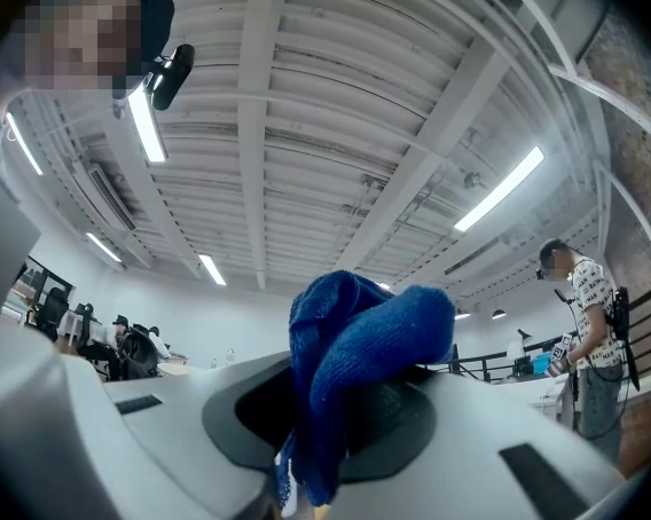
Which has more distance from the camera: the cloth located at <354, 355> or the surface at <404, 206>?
surface at <404, 206>
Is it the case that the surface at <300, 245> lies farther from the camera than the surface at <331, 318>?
Yes
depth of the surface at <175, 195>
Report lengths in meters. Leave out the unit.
1.96
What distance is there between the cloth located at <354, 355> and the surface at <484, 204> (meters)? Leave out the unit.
2.01
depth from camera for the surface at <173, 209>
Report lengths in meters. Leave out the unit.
2.18
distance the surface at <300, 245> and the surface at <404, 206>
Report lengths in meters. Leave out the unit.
1.76
